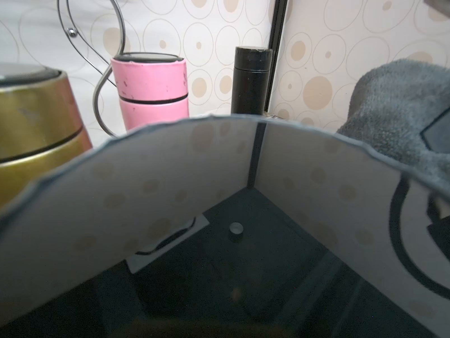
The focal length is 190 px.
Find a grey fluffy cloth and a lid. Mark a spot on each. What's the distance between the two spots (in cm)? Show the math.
Grey fluffy cloth: pixel (405, 92), depth ≈ 11.6 cm
Lid: pixel (252, 58), depth ≈ 30.1 cm
Offset in the image plane ≈ 14.0 cm
Depth offset = 30.1 - 11.6 = 18.5 cm
Straight-line distance = √(offset in the image plane² + depth offset²) = √(14.0² + 18.5²) = 23.2 cm
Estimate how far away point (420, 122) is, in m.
0.109
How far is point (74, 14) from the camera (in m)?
0.377
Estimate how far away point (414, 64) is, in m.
0.125
